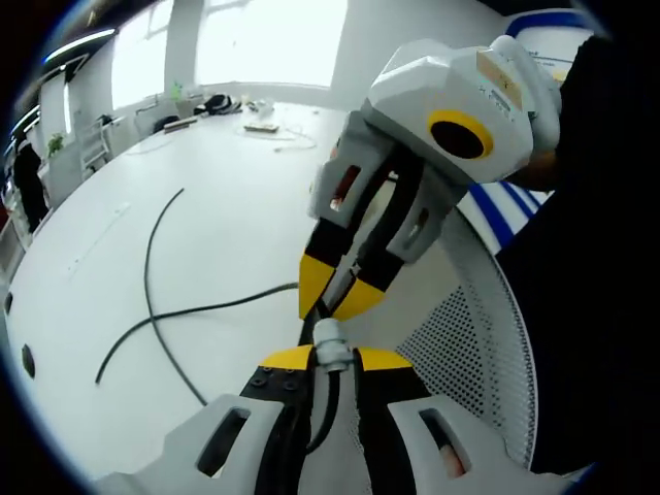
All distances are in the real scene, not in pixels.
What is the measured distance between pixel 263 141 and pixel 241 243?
595mm

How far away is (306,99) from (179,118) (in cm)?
124.3

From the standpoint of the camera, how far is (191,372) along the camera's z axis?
217mm

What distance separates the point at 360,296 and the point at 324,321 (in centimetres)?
2.6

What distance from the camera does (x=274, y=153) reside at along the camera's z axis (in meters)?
0.719

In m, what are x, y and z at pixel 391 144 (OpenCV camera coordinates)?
(0.031, -0.056, 0.106)

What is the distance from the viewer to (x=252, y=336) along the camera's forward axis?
10.99 inches

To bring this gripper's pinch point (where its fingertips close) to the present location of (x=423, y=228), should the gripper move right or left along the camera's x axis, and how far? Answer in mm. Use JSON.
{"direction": "right", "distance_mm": 49}

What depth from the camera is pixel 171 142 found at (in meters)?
0.740

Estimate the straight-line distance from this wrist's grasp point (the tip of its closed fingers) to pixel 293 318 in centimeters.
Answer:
21.2

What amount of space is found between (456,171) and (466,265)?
0.294 ft

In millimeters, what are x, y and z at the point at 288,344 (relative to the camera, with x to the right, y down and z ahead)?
(-63, 134, 281)

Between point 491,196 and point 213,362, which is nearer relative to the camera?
point 213,362

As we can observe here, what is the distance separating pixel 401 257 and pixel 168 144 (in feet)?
3.672

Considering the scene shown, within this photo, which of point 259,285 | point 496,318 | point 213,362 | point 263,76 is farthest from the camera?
point 263,76

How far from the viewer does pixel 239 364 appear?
0.246 m

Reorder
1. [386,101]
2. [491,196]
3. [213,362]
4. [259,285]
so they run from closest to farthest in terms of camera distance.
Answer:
[386,101], [213,362], [259,285], [491,196]

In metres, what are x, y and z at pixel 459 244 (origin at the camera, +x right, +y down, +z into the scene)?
(0.107, -0.003, 0.165)

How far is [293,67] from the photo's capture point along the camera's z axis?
61.76 inches

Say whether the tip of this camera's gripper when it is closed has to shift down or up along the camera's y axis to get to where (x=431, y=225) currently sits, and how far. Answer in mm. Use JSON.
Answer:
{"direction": "up", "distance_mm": 72}

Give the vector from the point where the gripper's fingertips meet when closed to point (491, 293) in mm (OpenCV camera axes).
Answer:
(108, -27, 8)

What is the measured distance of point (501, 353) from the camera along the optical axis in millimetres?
95

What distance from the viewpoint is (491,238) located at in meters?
1.405

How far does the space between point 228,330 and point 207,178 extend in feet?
1.537

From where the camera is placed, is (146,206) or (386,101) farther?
(146,206)

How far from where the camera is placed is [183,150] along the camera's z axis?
68.2 cm

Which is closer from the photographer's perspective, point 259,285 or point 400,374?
point 400,374
